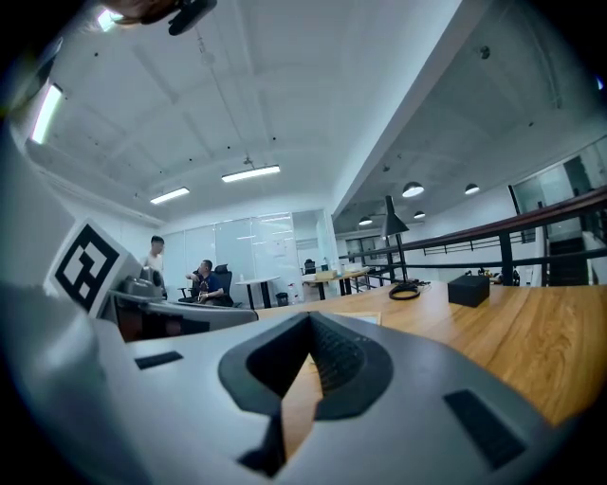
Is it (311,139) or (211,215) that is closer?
(311,139)

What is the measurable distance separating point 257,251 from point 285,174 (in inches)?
93.22

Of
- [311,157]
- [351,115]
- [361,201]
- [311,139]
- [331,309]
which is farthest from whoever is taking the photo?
[361,201]

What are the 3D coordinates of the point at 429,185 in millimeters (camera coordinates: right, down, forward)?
(5176, -2405, 4683)

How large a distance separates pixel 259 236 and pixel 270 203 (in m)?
0.99

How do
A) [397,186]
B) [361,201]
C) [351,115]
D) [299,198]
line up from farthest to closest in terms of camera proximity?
[361,201] > [397,186] > [299,198] > [351,115]

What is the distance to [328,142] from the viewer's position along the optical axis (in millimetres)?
3035

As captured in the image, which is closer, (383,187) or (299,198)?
(299,198)

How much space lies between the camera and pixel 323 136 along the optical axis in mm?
2951

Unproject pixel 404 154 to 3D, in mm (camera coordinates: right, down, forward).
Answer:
(2844, -2532, 3275)

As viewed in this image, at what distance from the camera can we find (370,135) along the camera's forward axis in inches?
55.70

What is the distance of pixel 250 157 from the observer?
3.15m

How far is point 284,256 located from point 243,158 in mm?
2641

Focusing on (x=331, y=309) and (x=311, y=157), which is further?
(x=311, y=157)

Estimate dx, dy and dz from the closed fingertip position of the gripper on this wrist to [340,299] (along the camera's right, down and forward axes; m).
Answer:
(0.198, 0.264, 0.634)

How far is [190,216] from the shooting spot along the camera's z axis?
3810 mm

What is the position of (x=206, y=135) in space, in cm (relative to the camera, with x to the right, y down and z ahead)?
(-212.9, -227.1, 225.8)

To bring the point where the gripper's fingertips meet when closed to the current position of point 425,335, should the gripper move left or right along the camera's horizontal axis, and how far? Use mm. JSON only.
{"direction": "right", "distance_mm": 299}

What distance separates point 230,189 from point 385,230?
4512 millimetres

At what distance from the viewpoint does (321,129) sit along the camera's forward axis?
2.72m

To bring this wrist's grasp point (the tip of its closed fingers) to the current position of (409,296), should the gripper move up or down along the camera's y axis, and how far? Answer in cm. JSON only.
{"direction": "down", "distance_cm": 19.5}

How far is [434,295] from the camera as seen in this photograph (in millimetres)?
460

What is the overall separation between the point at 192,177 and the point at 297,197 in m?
3.07

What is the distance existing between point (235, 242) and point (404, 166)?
18.706 feet

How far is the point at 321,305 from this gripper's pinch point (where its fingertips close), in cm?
66.0

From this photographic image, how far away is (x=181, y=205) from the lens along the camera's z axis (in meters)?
3.84

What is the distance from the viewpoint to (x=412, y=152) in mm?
3167
